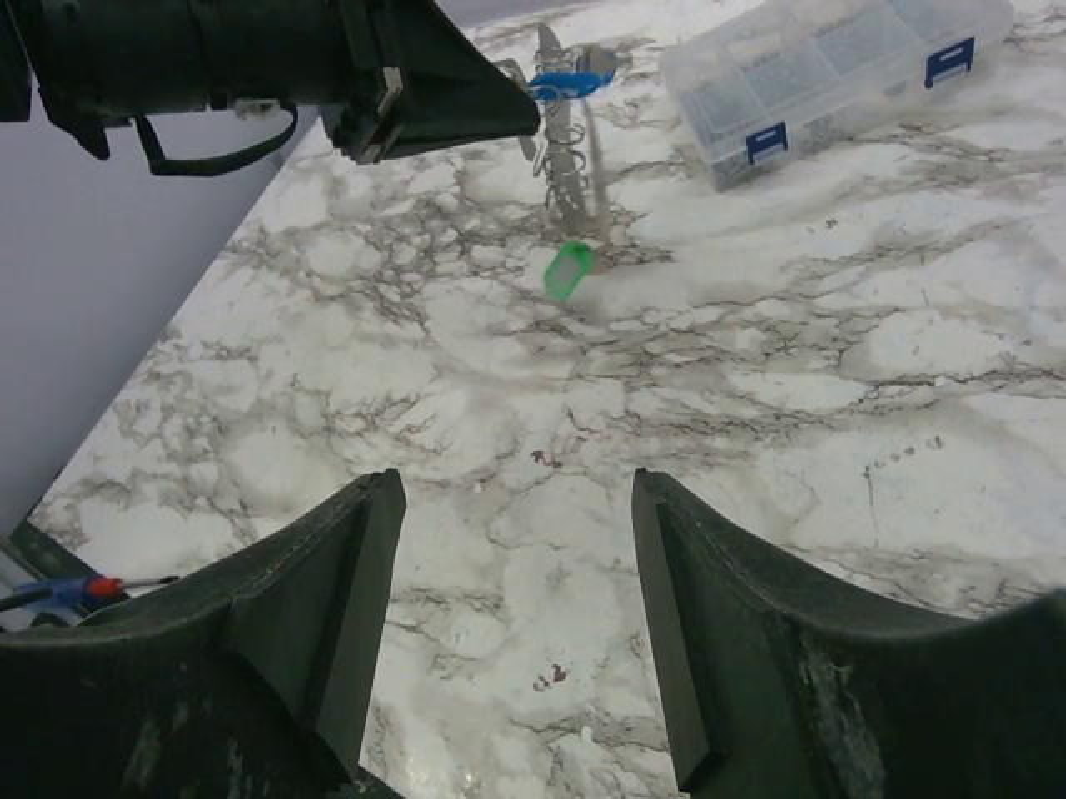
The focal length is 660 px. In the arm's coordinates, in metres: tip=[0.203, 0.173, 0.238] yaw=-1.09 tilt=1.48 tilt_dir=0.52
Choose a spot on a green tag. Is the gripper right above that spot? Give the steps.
Green tag: at (572, 265)
Spot straight below the gripper: (712, 680)
Offset right in the image ≈ -0.058 m
Offset up in the image ≈ 0.298 m
Image right, in the arm's axes = (cos(yaw), sin(yaw)) = (cos(-1.09), sin(-1.09)) = (0.462, -0.887)
Image up, in the arm's axes = (-sin(yaw), cos(yaw)) = (0.887, 0.462)
Move = offset right · image right + offset up · image up = -0.058 · (0.462, -0.887) + 0.298 · (0.887, 0.462) = (0.238, 0.189) m
Target = tip + move = (0.203, 0.173) + (0.238, 0.189) = (0.441, 0.362) m
Length of the move = √(0.238² + 0.189²) = 0.304 m
Lined up (within 0.02 m)? 0.304 ≥ 0.02, so no
